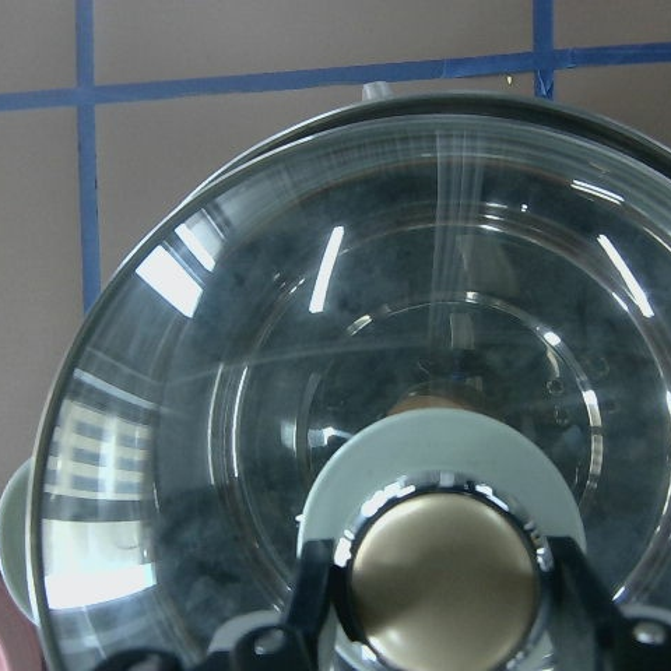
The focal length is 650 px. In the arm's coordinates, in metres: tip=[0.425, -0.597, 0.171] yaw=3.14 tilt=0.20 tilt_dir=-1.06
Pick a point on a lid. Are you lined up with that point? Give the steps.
Lid: pixel (508, 259)
Going straight down, the gripper lands at: (438, 573)
Offset right in the image ≈ 0.026 m
Offset up in the image ≈ 0.094 m
Image right, in the arm's axes = (cos(yaw), sin(yaw)) = (cos(3.14), sin(3.14)) = (-1.000, 0.002)
Image up, in the arm's axes = (-sin(yaw), cos(yaw)) = (-0.002, -1.000)
Move = offset right × image right + offset up × image up = 0.026 × (-1.000, 0.002) + 0.094 × (-0.002, -1.000) = (-0.026, -0.094) m
Goal = tip + move = (0.425, -0.597) + (-0.026, -0.094) = (0.399, -0.691) m
Distance to move = √((-0.026)² + (-0.094)²) = 0.098 m
Lined up (within 0.02 m)? 0.098 ≥ 0.02, so no
